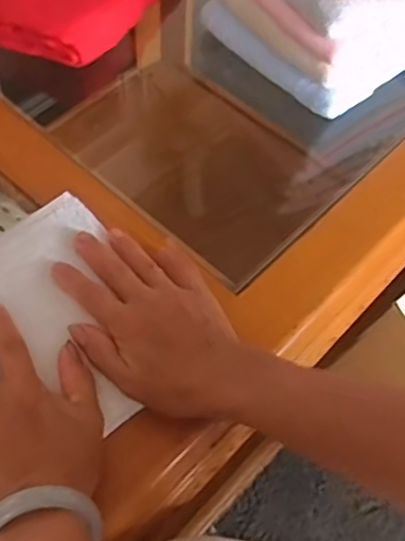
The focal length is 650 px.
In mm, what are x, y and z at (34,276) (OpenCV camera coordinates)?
(-127, 4, 494)

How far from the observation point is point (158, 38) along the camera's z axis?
3.455 ft

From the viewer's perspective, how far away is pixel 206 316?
466 mm

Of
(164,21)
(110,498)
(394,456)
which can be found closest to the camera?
(394,456)

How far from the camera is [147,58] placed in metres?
1.074

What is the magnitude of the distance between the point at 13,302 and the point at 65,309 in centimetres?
4.0

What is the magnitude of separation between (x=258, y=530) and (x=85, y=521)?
453mm

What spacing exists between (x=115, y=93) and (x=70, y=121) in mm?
94

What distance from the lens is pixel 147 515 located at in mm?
460

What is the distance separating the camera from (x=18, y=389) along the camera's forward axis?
1.373ft

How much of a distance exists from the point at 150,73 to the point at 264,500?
69.0 cm

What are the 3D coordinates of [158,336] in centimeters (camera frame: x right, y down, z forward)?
(-2.9, 4.4, 43.7)

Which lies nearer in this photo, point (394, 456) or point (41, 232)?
point (394, 456)

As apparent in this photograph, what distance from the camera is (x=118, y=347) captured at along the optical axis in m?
0.450

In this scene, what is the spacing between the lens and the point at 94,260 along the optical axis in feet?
1.619

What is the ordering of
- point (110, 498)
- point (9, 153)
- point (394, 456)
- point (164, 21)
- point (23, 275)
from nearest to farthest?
1. point (394, 456)
2. point (110, 498)
3. point (23, 275)
4. point (9, 153)
5. point (164, 21)

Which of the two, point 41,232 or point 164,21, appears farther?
point 164,21

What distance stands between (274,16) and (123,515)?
445mm

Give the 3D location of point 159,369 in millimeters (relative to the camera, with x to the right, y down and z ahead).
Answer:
(-28, 65, 431)

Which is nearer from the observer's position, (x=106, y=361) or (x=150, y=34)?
(x=106, y=361)

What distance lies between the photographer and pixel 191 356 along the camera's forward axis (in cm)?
43.4

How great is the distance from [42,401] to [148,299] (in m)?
0.099

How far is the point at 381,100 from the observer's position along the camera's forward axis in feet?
2.438
